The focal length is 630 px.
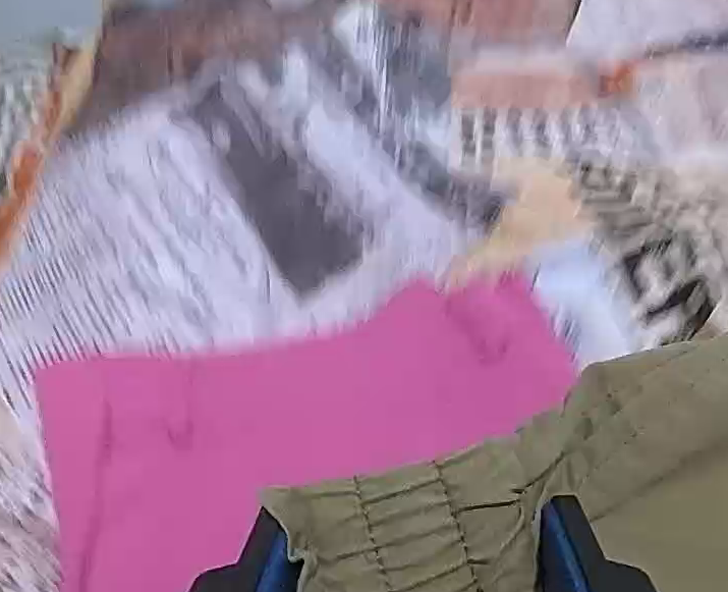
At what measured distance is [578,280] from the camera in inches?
11.77

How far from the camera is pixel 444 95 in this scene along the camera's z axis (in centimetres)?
41.6

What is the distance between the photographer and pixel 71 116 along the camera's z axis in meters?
0.423

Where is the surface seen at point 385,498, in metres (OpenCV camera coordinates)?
(0.004, 0.040, 0.120)

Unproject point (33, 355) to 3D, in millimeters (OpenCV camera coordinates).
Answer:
(-178, 27, 301)

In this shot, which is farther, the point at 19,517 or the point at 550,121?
the point at 550,121

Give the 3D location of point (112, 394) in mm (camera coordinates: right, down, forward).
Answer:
(-121, 45, 281)

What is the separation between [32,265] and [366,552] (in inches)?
11.88

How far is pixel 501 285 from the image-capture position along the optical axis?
1.008 feet

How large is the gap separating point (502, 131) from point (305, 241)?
0.517ft

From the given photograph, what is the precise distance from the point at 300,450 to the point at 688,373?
181 mm

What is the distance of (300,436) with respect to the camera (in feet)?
0.896

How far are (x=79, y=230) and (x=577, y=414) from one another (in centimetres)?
31.3

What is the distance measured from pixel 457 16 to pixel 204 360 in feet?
1.044

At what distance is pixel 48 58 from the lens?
2.099 ft

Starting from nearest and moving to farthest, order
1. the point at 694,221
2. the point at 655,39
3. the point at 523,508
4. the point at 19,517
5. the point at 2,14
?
the point at 523,508 < the point at 19,517 < the point at 694,221 < the point at 655,39 < the point at 2,14

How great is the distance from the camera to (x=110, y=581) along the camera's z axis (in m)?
0.216

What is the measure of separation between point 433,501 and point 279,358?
0.663 feet

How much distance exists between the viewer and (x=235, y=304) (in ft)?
1.094

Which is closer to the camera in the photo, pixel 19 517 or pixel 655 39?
pixel 19 517

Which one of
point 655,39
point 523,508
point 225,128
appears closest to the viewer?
point 523,508

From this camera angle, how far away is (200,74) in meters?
0.405

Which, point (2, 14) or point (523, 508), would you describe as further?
point (2, 14)
